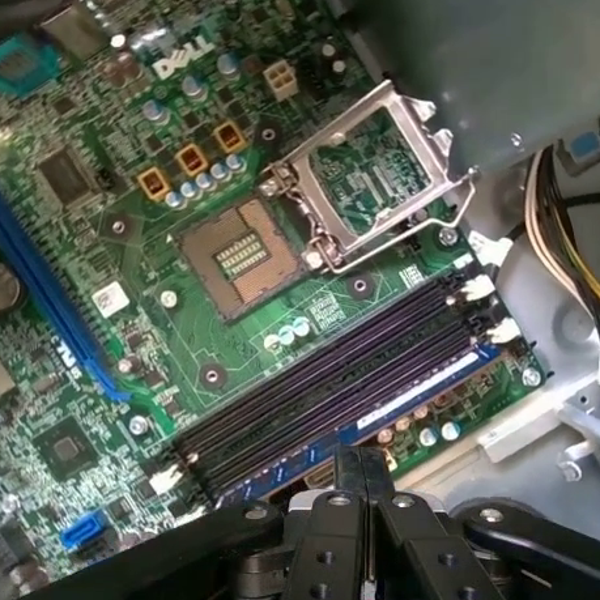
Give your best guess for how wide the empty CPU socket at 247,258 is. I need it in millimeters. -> 39 millimeters
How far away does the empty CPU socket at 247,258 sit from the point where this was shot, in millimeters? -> That's 221 millimeters.
